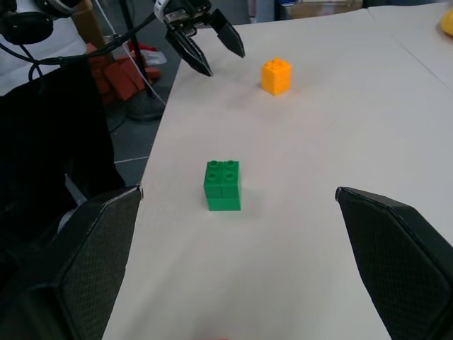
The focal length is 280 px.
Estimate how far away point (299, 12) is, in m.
0.927
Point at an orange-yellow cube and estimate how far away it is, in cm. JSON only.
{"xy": [276, 71], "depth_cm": 37.9}
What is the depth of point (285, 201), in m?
0.263
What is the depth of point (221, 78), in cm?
45.6
